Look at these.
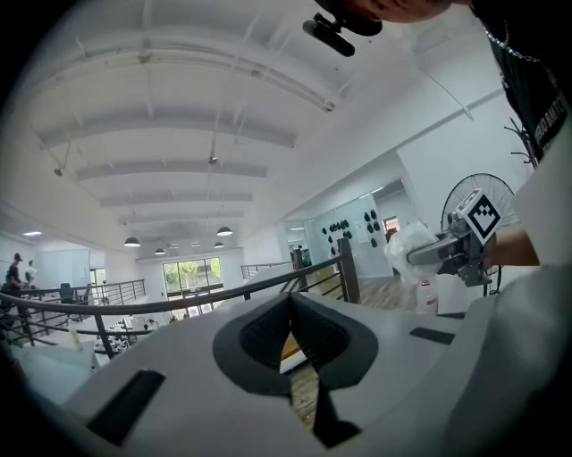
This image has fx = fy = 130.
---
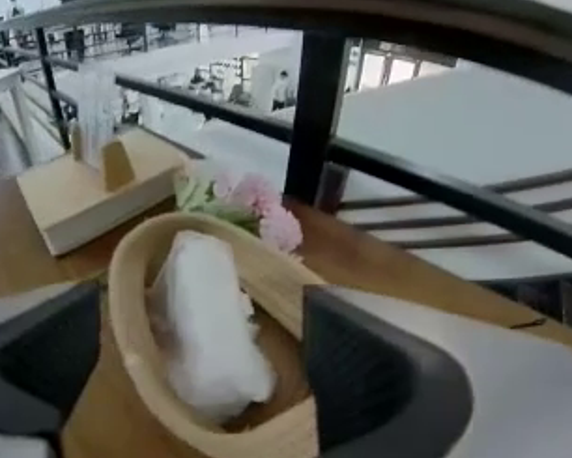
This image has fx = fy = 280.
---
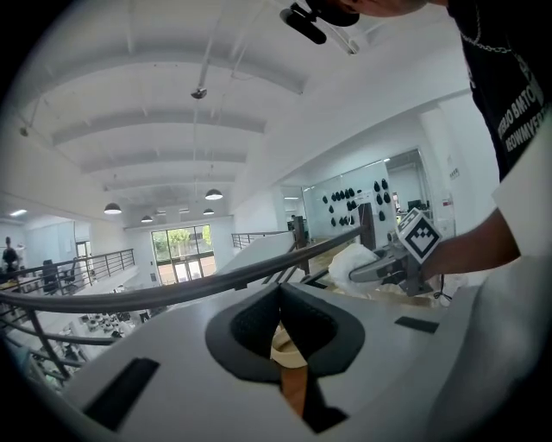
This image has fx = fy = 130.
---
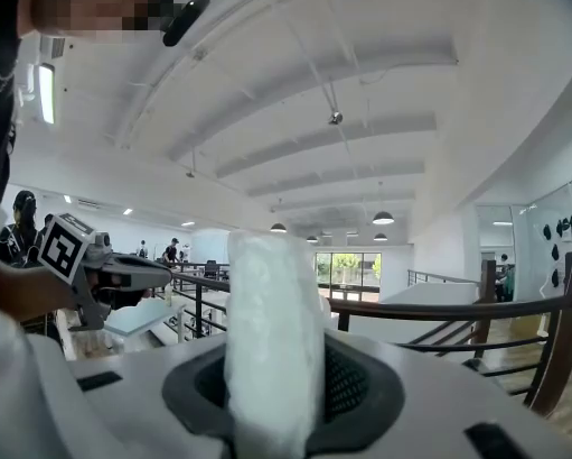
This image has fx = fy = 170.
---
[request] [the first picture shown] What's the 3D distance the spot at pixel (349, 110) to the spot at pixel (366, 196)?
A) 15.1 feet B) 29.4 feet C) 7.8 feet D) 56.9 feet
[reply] C
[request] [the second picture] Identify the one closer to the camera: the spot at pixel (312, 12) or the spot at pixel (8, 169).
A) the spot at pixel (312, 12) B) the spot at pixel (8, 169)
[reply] A
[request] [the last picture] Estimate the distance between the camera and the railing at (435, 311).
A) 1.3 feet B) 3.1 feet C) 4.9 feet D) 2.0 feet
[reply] D
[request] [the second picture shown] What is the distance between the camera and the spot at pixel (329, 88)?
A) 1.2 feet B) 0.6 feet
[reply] A
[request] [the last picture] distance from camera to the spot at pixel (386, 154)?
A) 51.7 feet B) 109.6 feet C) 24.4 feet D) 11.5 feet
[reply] D
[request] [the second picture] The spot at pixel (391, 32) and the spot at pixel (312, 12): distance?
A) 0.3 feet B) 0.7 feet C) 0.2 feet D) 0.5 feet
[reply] A
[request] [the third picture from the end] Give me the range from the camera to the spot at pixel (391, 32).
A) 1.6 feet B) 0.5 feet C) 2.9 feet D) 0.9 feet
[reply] D
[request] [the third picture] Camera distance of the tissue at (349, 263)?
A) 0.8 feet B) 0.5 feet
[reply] A
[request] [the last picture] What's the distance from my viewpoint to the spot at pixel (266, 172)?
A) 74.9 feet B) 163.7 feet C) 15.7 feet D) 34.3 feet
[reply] C
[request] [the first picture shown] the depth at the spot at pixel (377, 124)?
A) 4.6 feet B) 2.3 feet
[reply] A
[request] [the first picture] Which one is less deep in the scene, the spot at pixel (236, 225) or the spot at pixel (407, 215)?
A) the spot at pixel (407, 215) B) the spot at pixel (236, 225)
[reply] A
